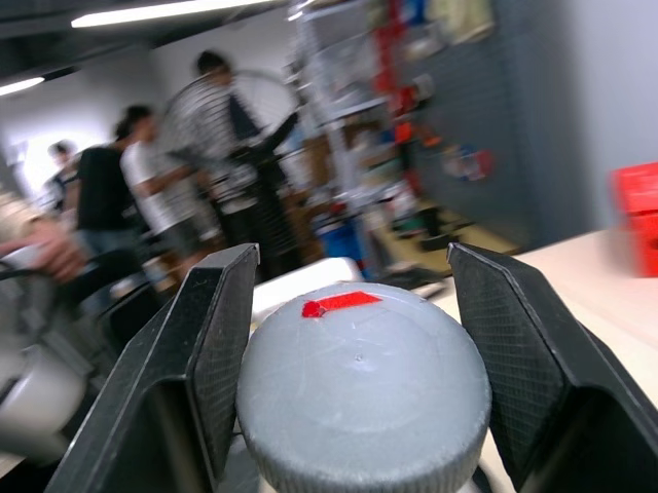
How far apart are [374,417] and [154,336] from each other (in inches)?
1.47

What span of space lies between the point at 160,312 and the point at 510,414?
0.06 meters

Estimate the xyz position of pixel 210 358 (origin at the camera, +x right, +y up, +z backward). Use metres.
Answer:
(-0.018, -0.017, -0.061)

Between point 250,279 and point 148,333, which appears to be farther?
point 250,279

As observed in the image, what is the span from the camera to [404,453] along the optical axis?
6.3cm

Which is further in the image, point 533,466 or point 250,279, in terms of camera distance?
point 250,279

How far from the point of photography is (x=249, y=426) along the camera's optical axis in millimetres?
67

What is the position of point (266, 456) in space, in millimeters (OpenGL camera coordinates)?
(-9, -33, -63)

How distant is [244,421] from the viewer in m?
0.07

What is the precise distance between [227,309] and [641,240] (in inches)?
24.93

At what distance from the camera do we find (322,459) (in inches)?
2.40

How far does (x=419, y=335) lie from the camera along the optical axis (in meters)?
0.08

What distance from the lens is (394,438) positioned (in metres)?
0.07

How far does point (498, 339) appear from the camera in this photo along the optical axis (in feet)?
0.24

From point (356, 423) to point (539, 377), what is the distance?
0.03m

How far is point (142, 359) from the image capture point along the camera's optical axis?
0.198 feet
